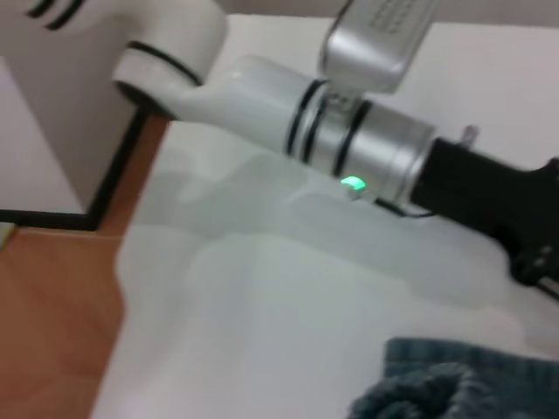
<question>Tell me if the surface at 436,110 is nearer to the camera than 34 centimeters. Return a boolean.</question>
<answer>false</answer>
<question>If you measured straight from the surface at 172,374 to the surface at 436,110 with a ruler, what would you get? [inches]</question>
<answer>14.2 inches</answer>
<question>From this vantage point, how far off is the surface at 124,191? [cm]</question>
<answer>149.2 centimeters</answer>
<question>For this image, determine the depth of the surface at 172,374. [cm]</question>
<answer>36.4 centimeters</answer>
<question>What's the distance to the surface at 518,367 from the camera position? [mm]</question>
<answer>351 millimeters</answer>
